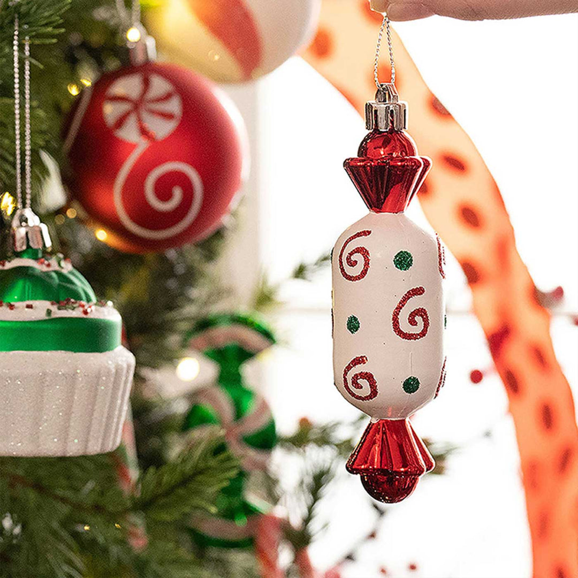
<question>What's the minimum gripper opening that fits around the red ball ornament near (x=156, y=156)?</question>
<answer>2.4 inches</answer>
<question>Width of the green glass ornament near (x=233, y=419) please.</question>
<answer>1.4 inches</answer>
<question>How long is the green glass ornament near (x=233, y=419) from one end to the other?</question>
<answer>3.6 inches</answer>
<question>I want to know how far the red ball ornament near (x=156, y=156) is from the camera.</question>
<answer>18.3 inches</answer>
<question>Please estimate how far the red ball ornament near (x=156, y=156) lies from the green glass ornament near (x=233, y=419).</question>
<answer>5.0 inches</answer>
